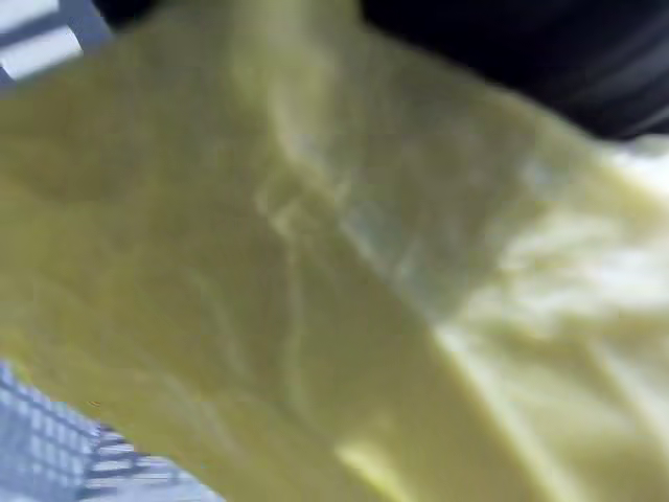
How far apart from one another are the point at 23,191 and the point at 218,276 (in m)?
0.087

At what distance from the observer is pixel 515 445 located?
0.412ft

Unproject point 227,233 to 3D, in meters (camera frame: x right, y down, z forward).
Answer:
(-0.050, -0.012, 0.136)

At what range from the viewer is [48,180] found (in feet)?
0.431

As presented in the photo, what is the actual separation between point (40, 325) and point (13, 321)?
0.011m

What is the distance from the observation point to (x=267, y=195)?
13.9 centimetres

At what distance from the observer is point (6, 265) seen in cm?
12.9

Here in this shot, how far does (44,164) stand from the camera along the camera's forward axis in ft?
0.429

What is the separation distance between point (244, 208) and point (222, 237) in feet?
0.052

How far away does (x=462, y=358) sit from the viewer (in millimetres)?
132

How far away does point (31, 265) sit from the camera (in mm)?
131

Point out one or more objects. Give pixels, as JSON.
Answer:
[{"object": "cabbage", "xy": [315, 263]}]

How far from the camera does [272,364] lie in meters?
0.130

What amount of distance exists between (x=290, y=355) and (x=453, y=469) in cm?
8.1

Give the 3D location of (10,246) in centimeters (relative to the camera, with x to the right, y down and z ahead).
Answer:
(-13.7, -0.6, 12.9)
